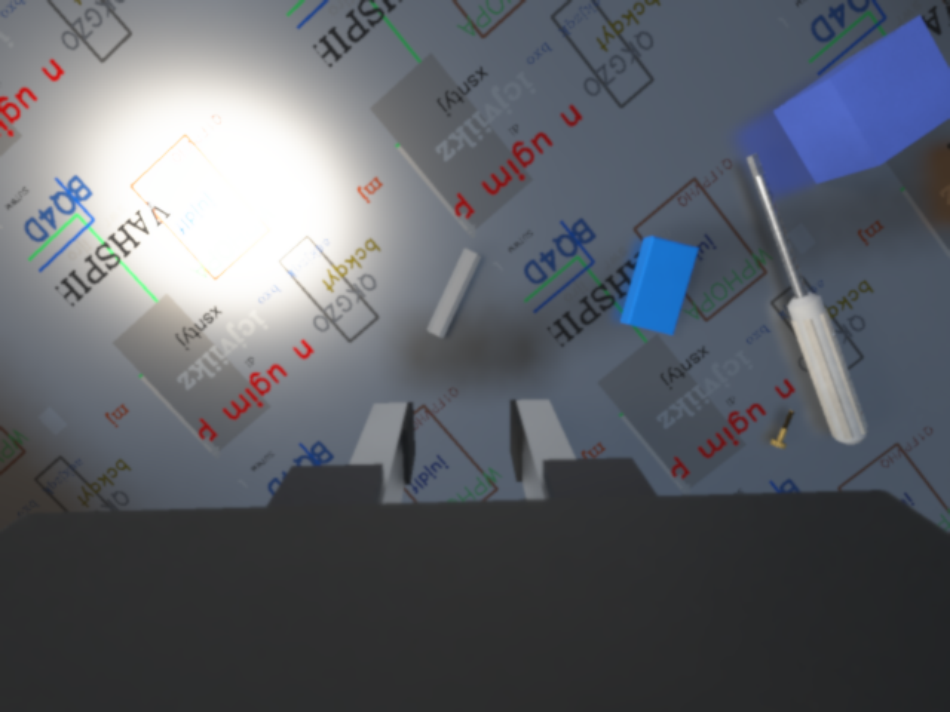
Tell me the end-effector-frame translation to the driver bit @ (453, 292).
0.3 cm left / 2.6 cm up / 10.0 cm forward
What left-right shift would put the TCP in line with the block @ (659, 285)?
9.4 cm right
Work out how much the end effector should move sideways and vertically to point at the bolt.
16.3 cm right / 4.4 cm down
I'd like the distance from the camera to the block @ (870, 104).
21.5 cm
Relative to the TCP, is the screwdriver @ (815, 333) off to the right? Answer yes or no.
Yes
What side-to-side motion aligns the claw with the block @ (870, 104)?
16.6 cm right
